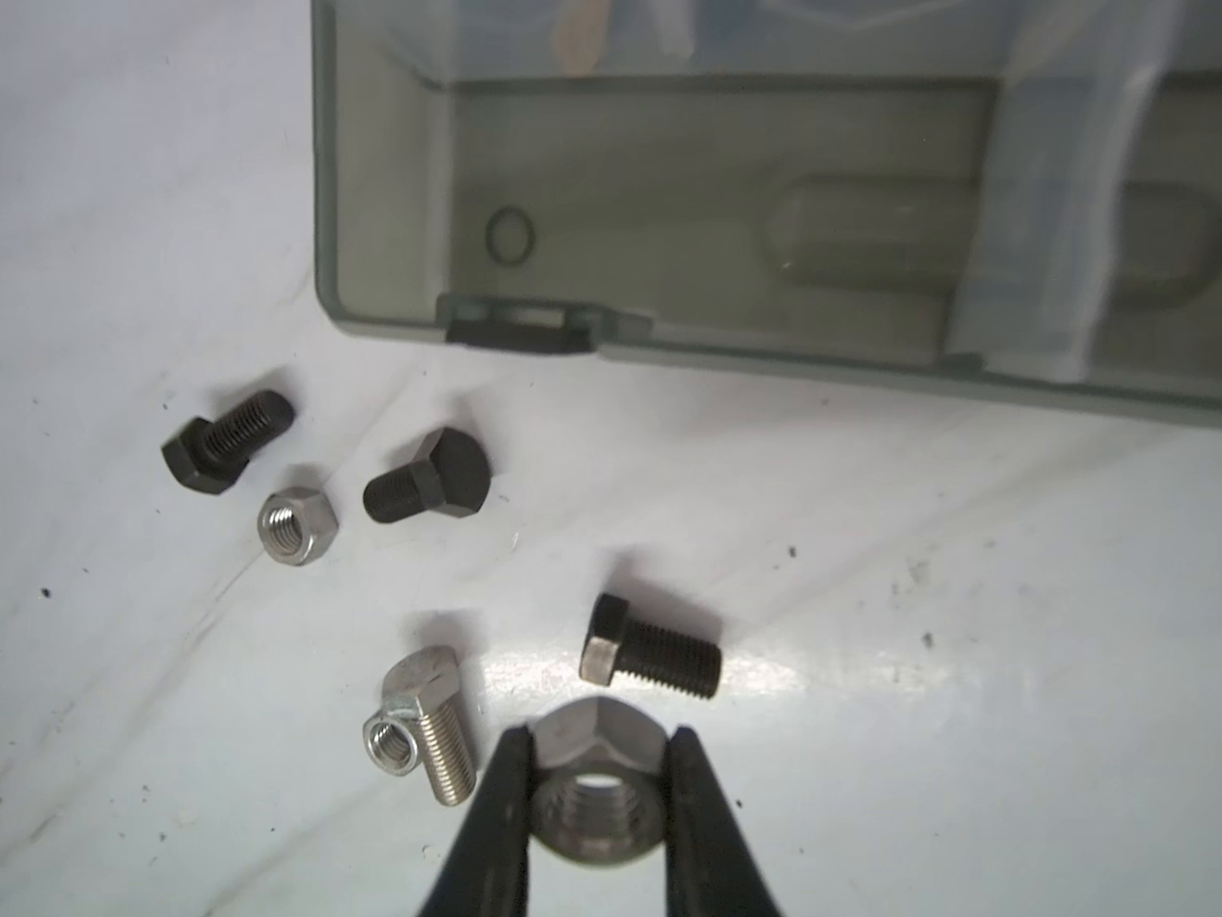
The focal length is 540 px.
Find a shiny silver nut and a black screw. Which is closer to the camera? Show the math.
Shiny silver nut: pixel (296, 523), depth: about 19.5 cm
Black screw: pixel (641, 649), depth: about 15.1 cm
Comparison: 15.1 < 19.5
Closer: black screw
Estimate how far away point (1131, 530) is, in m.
0.13
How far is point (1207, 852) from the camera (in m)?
0.14
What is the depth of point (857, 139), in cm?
13.1
